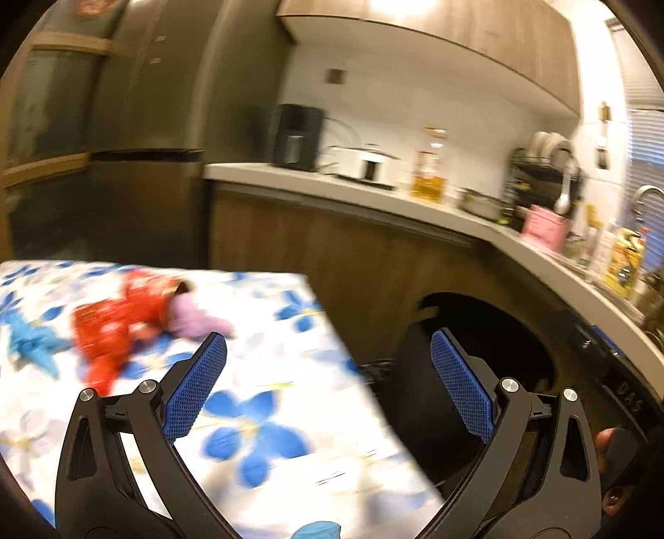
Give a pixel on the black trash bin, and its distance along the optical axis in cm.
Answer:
[415,415], 22.3 cm

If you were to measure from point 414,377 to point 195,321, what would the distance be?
9.53 inches

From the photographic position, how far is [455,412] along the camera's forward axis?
0.18 meters

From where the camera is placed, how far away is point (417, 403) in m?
0.22

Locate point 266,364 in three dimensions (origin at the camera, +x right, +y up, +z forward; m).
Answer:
(-0.071, -0.113, 0.263)

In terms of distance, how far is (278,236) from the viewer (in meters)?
0.82

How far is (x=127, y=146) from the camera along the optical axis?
2.042 ft

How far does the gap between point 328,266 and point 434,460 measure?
2.206ft

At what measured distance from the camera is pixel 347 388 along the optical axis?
257mm

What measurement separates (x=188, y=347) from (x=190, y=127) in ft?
2.17

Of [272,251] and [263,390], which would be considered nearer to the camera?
[263,390]

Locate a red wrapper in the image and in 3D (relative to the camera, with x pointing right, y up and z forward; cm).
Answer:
(120, 328), at (-19.8, -6.1, 17.4)

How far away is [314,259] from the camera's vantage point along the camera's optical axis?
0.83 meters

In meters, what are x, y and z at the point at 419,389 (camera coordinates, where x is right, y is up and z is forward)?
(0.092, -0.127, 0.222)

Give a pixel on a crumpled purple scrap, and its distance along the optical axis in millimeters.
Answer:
[195,319], 246 millimeters

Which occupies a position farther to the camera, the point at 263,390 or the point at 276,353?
the point at 276,353

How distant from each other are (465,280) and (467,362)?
2.678ft

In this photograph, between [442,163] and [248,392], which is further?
[442,163]

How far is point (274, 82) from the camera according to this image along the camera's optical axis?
3.235ft

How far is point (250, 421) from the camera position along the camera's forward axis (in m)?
0.18

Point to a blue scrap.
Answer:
(29, 340)
